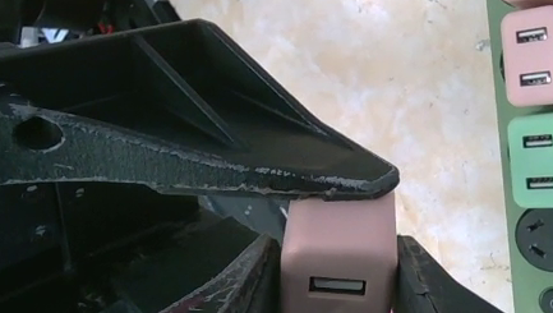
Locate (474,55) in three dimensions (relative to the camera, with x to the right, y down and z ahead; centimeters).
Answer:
(11.4, -5.8, 30.7)

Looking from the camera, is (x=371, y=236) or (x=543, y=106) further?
(x=543, y=106)

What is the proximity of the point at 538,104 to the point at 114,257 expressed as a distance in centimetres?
17.3

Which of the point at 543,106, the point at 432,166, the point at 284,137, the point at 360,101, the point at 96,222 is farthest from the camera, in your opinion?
the point at 360,101

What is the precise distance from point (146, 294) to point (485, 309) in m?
0.105

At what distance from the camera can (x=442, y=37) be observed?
31.7 cm

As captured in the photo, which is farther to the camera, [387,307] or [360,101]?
[360,101]

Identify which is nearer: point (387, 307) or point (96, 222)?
point (387, 307)

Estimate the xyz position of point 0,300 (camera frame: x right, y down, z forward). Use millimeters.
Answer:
(-77, 41, 166)

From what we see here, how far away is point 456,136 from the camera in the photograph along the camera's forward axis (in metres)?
0.320

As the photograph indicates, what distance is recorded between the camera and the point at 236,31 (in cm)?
41.1

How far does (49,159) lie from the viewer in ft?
0.418

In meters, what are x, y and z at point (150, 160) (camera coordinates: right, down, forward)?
(-0.028, 0.001, 0.129)

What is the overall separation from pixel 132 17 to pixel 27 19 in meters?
0.074

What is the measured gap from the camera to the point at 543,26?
213 millimetres

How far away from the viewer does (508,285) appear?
1.025ft

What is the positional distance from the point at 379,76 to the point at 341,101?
0.033 metres

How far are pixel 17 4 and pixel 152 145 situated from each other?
0.312m

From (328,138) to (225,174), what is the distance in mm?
30

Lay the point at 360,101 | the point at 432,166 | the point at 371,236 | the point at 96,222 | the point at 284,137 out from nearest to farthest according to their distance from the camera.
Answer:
the point at 371,236 → the point at 284,137 → the point at 96,222 → the point at 432,166 → the point at 360,101

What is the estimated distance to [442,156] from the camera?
32.7 cm

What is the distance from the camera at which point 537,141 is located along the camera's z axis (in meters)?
0.222

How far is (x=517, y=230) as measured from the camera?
0.275 meters
